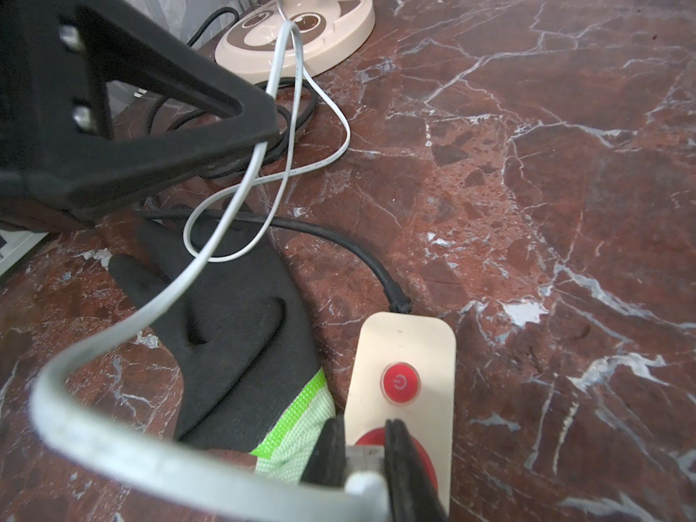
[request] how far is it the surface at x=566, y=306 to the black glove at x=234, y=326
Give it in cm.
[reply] 18.8 centimeters
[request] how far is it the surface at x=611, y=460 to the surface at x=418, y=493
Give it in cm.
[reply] 11.9 centimeters
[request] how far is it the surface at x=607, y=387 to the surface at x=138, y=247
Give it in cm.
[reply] 34.4 centimeters
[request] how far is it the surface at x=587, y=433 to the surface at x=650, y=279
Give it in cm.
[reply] 8.7 centimeters
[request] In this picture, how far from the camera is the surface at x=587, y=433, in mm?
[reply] 125 millimeters
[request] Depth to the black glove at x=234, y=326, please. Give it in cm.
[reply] 18.0 centimeters
